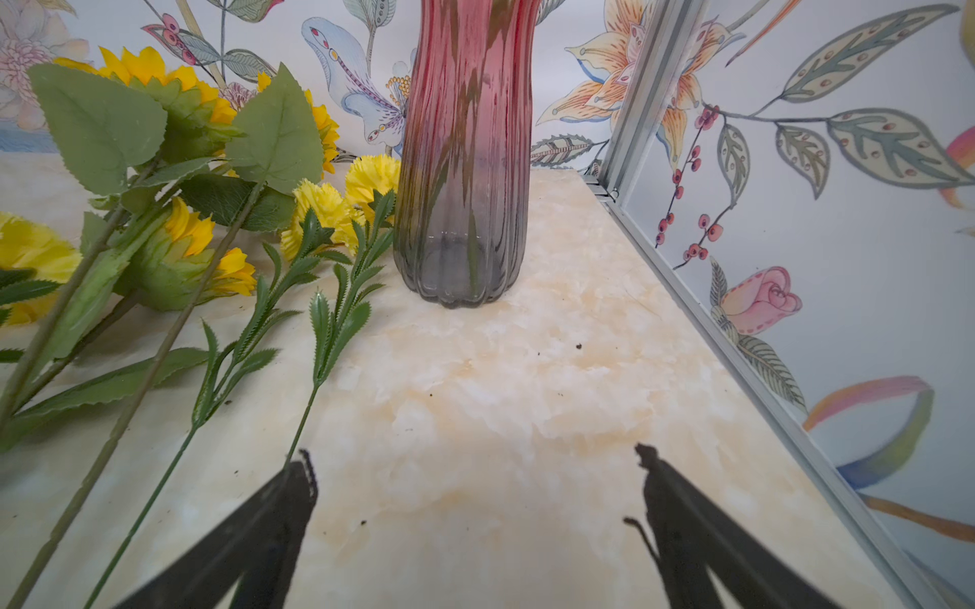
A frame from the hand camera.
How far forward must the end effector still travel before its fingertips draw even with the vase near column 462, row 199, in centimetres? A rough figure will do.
16 centimetres from the fingertips.

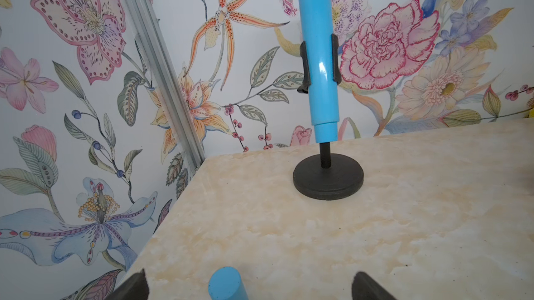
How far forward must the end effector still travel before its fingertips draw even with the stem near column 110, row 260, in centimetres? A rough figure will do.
17 centimetres from the fingertips.

